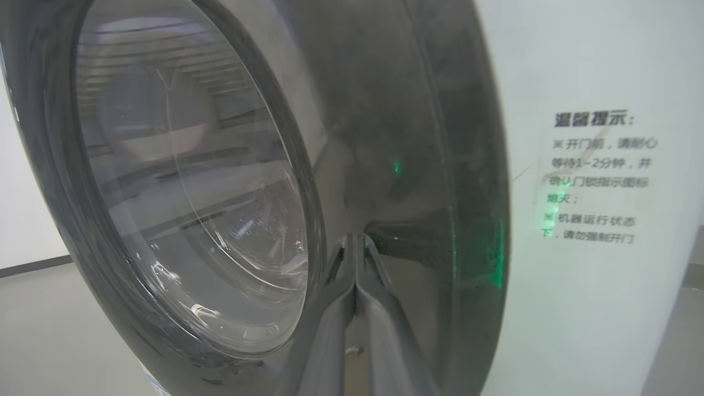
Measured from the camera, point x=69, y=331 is 767 mm away.
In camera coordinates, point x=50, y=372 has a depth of 630 mm.
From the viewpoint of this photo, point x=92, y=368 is 640 mm away.
